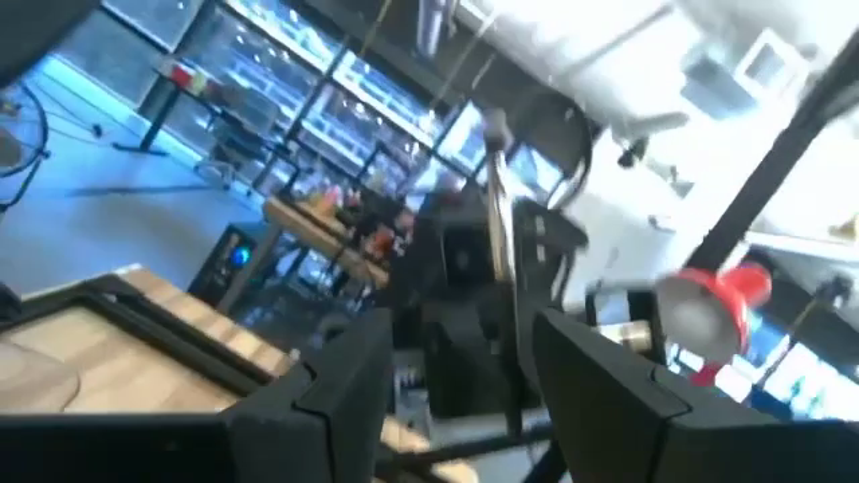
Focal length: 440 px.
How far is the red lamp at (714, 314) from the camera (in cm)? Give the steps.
Actual size ≈ 12.6 cm
Edge pixels: (712, 273), (719, 370)
Size in pixels = sqrt((719 - 712)^2 + (370 - 273)^2) = 97 px
Distance = focal length * actual size / size in pixels = 440 * 12.6 / 97 = 57.2 cm
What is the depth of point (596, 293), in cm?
23.7
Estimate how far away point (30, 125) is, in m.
2.06
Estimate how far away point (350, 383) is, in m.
0.07
